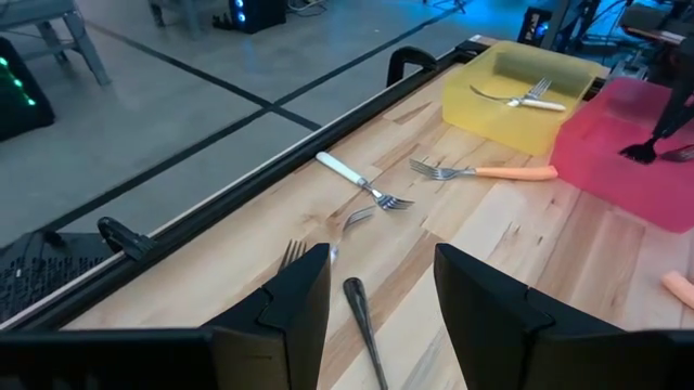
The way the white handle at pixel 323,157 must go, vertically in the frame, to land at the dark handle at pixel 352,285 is down.
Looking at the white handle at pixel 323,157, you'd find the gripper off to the right in this shot.
